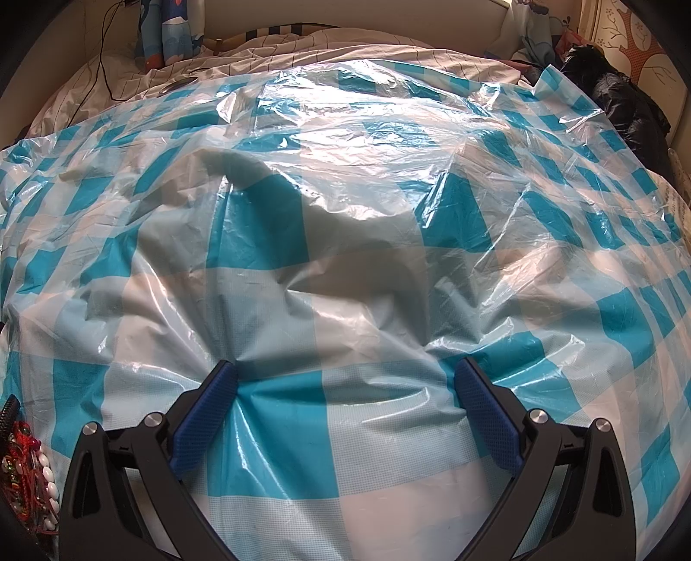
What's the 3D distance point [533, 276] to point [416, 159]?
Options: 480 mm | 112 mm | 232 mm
112 mm

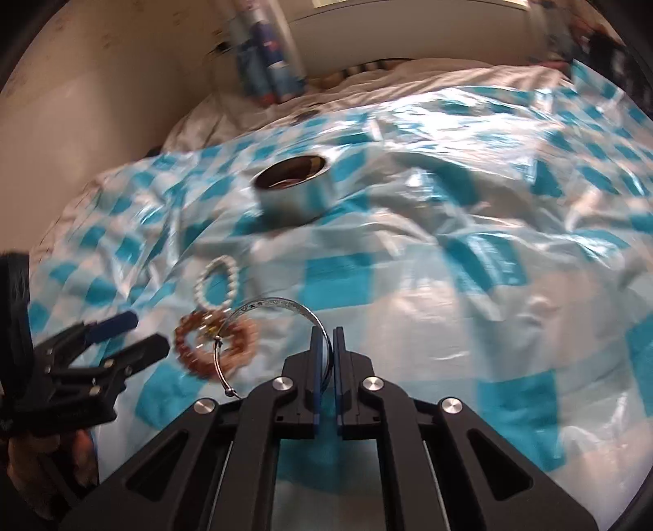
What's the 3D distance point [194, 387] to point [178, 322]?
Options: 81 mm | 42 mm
81 mm

